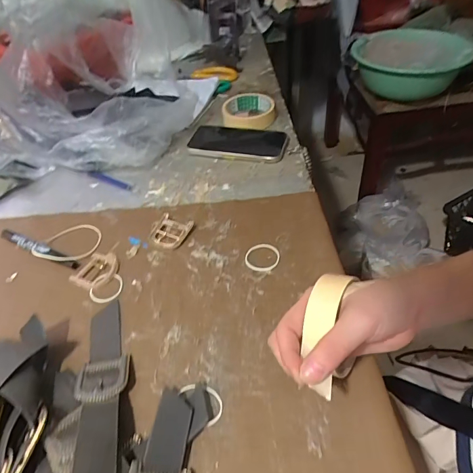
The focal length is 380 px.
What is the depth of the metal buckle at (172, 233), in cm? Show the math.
Opposite edges: (153, 226), (187, 236)
Physical size ≈ 4.7 cm
Size in the image = √((187 − 153)² + (236 − 226)²) = 35 px
Distance from the camera = focal length × physical size / size in the image = 380 × 4.7 / 35 = 51.0 cm
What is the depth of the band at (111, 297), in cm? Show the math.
Opposite edges: (89, 289), (122, 289)
Physical size ≈ 3.8 cm
Size in the image = 122 − 89 = 33 px
Distance from the camera = focal length × physical size / size in the image = 380 × 3.8 / 33 = 43.8 cm
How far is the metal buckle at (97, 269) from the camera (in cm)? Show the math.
Opposite edges: (80, 287), (114, 254)
Physical size ≈ 5.8 cm
Size in the image = √((114 − 80)² + (287 − 254)²) = 47 px
Distance from the camera = focal length × physical size / size in the image = 380 × 5.8 / 47 = 46.9 cm
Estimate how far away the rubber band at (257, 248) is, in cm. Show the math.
Opposite edges: (244, 258), (280, 258)
Physical size ≈ 4.2 cm
Size in the image = 280 − 244 = 36 px
Distance from the camera = focal length × physical size / size in the image = 380 × 4.2 / 36 = 44.3 cm
